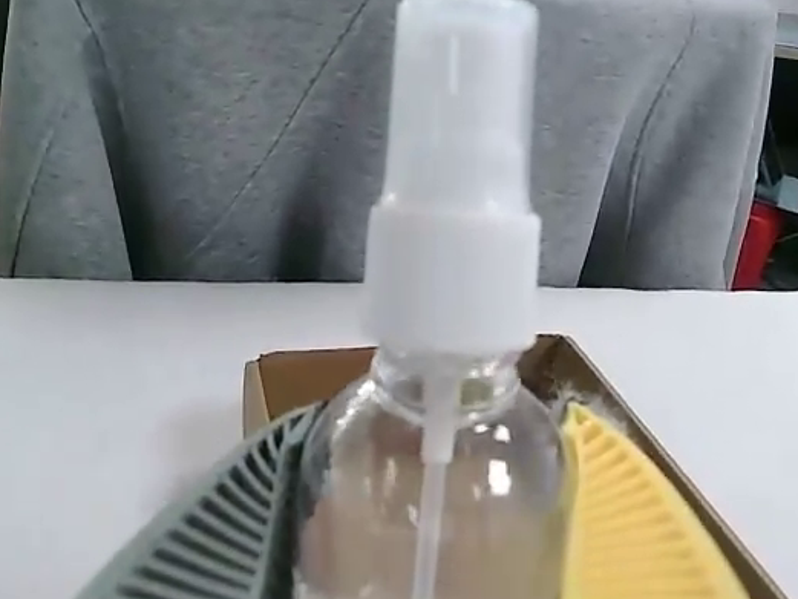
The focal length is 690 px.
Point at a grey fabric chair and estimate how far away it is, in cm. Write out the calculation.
Position in the image: (222, 114)
Endpoints: (1, 90), (767, 103)
Apparent size = sqrt((767 - 1)^2 + (103 - 90)^2) = 766 px
Real size ≈ 49.5 cm
Depth = focal length * real size / apparent size = 690 * 49.5 / 766 = 44.6 cm
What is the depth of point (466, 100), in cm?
8.3
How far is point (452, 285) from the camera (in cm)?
8.4
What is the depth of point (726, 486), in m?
0.359
